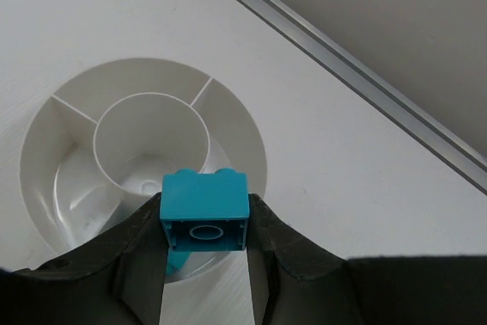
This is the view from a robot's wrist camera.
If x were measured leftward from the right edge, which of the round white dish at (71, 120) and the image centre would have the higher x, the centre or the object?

The object

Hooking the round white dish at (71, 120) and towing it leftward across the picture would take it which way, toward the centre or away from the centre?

Away from the centre

